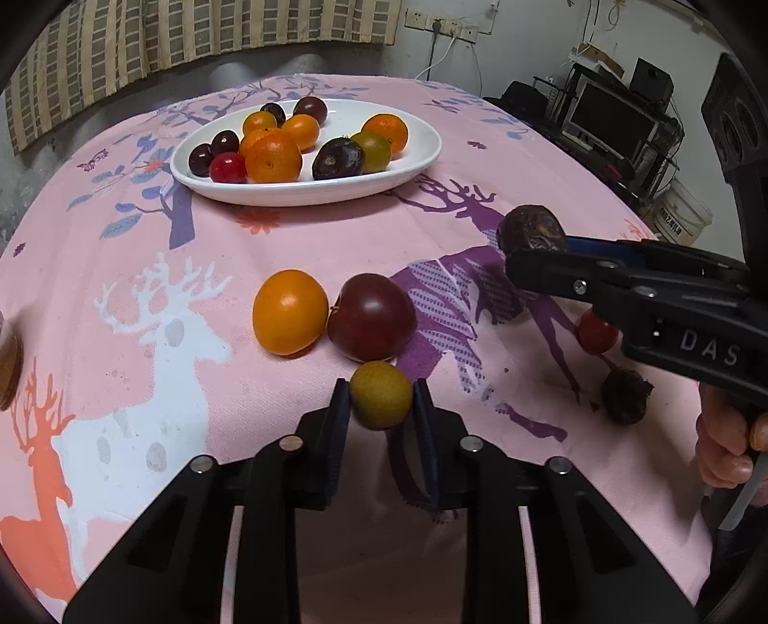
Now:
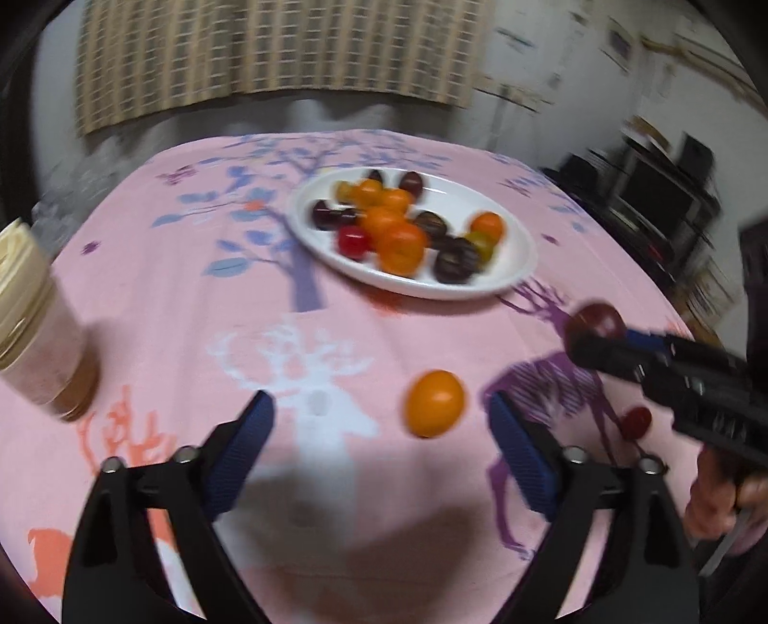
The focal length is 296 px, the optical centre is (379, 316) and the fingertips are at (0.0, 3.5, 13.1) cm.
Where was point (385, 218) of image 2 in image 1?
[259, 137]
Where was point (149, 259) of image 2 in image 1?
[61, 240]
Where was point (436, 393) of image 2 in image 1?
[281, 297]
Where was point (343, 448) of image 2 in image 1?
[194, 377]
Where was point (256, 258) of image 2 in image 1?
[146, 210]
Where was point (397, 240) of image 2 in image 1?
[263, 151]
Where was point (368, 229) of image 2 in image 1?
[243, 153]
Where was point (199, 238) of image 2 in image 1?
[101, 208]
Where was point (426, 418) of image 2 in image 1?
[273, 330]
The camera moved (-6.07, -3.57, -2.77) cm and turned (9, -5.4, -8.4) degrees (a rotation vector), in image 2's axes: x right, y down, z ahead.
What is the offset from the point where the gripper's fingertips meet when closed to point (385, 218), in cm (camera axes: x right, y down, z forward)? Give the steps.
Same point in image 1: (259, 137)
Lens distortion: too large to triangulate
Depth ≈ 24.1 cm
Right of the camera ≈ 0.5 cm
Down from the camera ≈ -8.3 cm
From the fingertips = (right, down, depth) − fingertips = (0.5, -8.3, 24.1) − (0.0, 3.5, 13.1) = (0.5, -11.8, 11.0) cm
Would closing now pinch that exact spot? no
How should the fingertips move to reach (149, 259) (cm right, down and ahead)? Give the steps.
Same point in image 1: (61, 240)
Lens distortion: too large to triangulate
Depth ≈ 21.5 cm
Right of the camera ≈ -22.0 cm
Down from the camera ≈ -5.4 cm
From the fingertips = (right, down, depth) − fingertips = (-22.0, -5.4, 21.5) − (0.0, 3.5, 13.1) = (-22.0, -8.9, 8.4) cm
Would closing now pinch that exact spot? no
